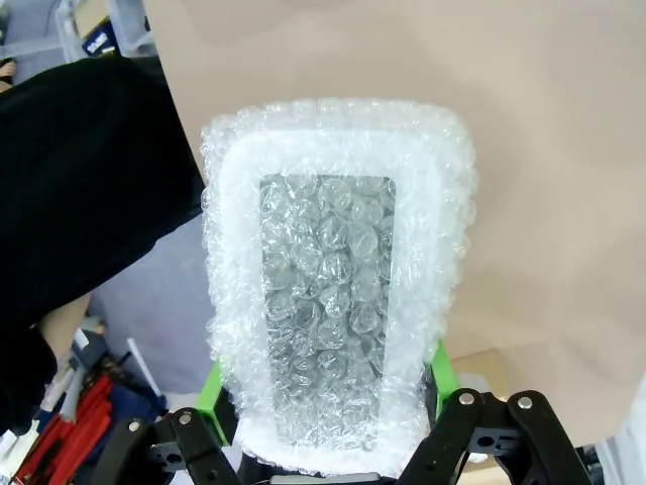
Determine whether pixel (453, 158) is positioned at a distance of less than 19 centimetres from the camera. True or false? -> True.
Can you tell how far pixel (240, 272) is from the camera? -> 10.7 centimetres.
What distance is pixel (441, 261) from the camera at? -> 10.2 centimetres.
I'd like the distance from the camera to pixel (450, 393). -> 10.1 centimetres.
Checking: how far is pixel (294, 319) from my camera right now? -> 10.9 centimetres.
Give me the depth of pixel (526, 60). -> 29.1 centimetres.
